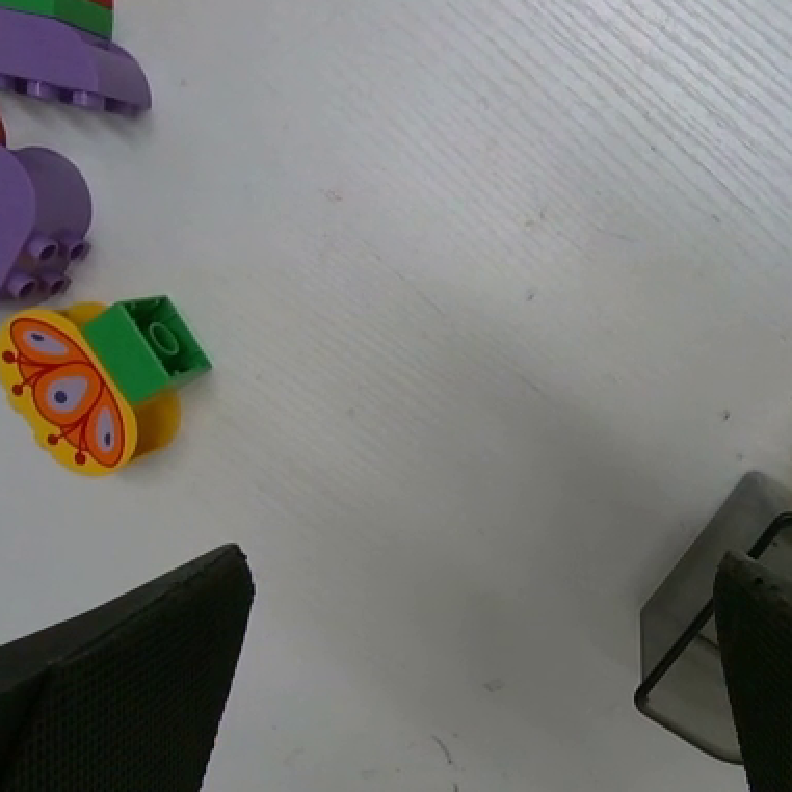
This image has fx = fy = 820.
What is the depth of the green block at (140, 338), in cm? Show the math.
True size ≈ 3.3 cm
Edges: (117, 303), (173, 388)
Size in the image = √((173 − 117)² + (388 − 303)²) = 102 px
Distance from the camera = focal length × true size / size in the image = 820 × 3.3 / 102 = 26.5 cm
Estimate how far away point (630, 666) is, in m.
0.33
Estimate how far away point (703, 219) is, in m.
0.28
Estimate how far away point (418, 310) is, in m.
0.30
